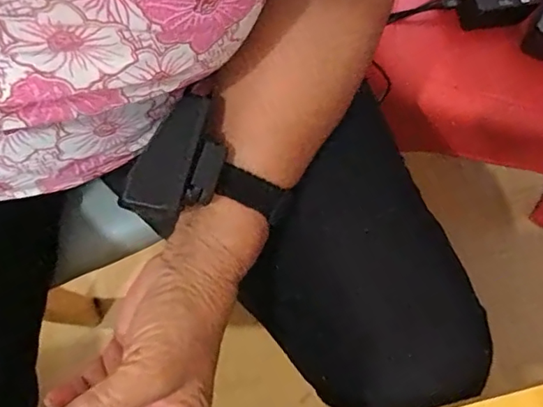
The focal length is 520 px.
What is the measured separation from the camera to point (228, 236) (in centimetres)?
30.1

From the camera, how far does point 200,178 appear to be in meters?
0.29

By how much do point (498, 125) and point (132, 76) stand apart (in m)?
0.43

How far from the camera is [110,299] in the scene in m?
0.83

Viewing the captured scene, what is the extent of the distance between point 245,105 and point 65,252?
9.17 inches

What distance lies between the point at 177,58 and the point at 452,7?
417 millimetres

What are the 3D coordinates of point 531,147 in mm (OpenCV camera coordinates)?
(284, -62, 538)

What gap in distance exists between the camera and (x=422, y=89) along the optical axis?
0.56 meters

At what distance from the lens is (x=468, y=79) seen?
54.0 cm

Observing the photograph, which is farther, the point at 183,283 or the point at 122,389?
the point at 183,283

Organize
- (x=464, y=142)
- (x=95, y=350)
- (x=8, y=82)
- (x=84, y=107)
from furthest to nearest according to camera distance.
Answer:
(x=95, y=350) > (x=464, y=142) > (x=84, y=107) > (x=8, y=82)

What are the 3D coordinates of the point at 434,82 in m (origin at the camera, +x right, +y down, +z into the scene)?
(0.184, -0.136, 0.555)

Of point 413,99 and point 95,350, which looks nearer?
point 413,99

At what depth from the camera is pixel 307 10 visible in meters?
0.30

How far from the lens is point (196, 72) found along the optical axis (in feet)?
0.85

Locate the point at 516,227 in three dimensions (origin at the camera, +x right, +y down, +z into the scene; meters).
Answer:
(0.400, 0.036, 0.818)

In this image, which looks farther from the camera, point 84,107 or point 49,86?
point 84,107

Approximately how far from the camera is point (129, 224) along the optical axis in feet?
1.51

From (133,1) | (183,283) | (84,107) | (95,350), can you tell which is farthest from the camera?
(95,350)

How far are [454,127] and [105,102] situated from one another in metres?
0.41

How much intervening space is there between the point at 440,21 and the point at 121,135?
39.2 cm

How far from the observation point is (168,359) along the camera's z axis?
0.887 ft

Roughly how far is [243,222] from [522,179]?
61.9cm
